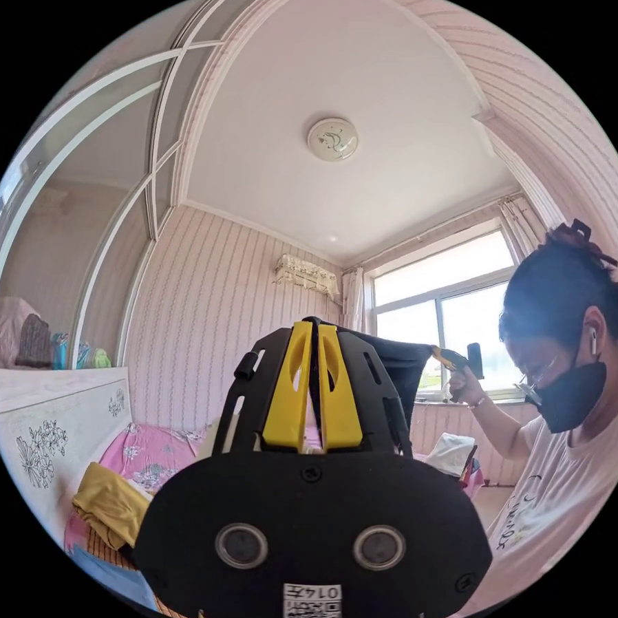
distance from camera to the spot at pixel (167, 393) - 1.56 metres
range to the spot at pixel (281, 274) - 2.64 metres
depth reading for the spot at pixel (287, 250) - 2.93 metres
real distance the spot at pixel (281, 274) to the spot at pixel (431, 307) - 2.13 metres
